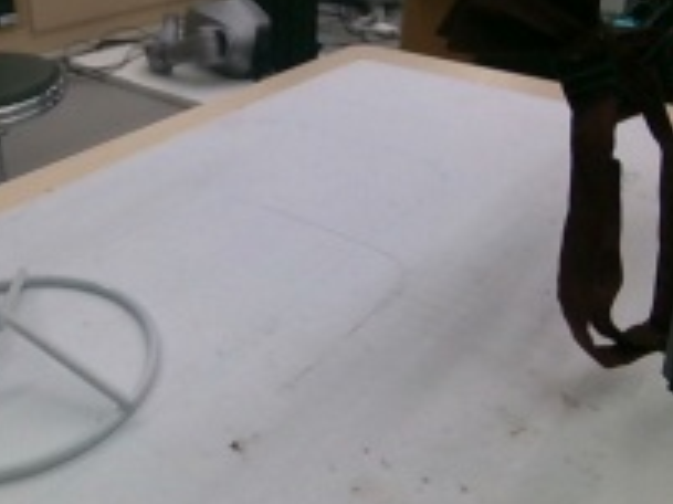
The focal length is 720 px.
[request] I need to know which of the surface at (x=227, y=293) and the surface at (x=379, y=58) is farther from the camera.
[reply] surface at (x=379, y=58)
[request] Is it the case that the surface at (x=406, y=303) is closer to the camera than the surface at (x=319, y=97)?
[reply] yes
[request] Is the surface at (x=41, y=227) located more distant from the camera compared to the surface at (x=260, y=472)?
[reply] yes
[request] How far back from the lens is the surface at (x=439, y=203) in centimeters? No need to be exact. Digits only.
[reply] 49
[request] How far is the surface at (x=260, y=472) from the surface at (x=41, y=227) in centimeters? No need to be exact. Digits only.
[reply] 23
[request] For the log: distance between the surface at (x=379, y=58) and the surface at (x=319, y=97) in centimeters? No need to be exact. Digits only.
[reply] 21
